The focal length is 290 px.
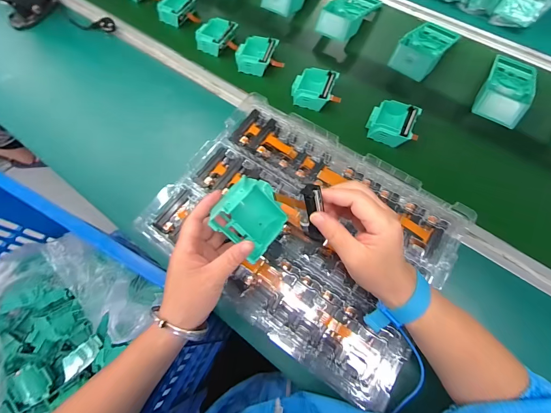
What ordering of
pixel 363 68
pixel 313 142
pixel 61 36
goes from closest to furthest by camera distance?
pixel 313 142 < pixel 363 68 < pixel 61 36

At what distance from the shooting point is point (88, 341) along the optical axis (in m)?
0.675

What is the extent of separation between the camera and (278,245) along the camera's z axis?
0.415m

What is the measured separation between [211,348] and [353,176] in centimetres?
46.0

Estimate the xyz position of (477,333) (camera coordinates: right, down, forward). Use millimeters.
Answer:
(201, 126, 282)

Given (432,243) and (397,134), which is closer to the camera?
(432,243)

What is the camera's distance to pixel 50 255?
599 mm

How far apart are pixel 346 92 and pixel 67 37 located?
0.693 meters

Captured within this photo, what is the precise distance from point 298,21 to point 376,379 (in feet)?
2.403

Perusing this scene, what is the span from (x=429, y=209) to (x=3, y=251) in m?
0.801

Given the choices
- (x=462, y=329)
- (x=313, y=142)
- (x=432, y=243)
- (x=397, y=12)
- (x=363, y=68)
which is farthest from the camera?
(x=397, y=12)

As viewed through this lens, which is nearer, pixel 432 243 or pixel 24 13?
pixel 432 243

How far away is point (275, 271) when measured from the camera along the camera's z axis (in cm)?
40.3

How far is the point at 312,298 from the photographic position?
38.8cm

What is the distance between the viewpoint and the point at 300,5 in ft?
2.204

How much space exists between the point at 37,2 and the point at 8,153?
1005mm

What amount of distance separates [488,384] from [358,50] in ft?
2.109

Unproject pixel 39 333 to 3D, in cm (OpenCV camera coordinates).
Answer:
(-48.5, 26.2, 68.4)

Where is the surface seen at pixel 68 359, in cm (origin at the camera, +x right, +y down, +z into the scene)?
(-41.5, 30.8, 66.6)

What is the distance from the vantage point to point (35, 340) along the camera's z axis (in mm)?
679

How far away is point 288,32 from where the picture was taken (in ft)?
2.184

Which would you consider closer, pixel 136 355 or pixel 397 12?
pixel 136 355

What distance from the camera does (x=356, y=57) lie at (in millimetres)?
631
